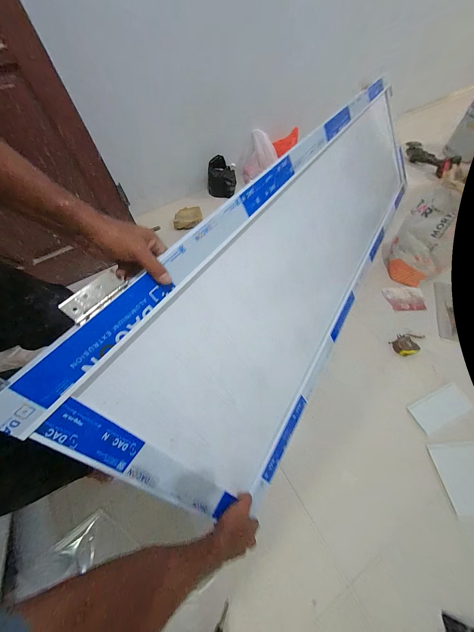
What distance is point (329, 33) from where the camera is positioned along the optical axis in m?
0.807

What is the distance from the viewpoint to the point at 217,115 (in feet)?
3.665

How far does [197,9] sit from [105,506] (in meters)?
1.508

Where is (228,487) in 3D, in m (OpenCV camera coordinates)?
(-0.018, 0.382, 0.494)

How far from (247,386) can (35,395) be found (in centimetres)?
41.8

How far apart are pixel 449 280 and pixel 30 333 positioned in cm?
144.6

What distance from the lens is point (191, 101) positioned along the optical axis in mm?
980

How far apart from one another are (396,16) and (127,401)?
1.441 meters

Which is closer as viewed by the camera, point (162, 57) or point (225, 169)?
point (162, 57)

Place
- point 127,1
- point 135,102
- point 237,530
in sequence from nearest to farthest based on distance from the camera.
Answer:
point 237,530 < point 127,1 < point 135,102

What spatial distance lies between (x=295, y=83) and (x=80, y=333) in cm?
141.2

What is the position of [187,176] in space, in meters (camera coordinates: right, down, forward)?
(-0.302, -0.851, 1.355)

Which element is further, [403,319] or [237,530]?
[403,319]

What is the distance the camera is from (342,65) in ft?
3.056

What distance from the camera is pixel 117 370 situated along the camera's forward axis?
14.16 inches

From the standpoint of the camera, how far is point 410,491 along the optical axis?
660 mm

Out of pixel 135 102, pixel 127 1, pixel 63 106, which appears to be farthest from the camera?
pixel 135 102

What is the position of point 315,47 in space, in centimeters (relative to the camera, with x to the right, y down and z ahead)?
(30.7, -104.8, 86.4)

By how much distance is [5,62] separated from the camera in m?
0.644

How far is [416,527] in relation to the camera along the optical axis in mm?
609

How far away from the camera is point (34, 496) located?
0.402m

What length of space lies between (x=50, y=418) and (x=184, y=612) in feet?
2.408

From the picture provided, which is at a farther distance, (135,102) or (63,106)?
(135,102)
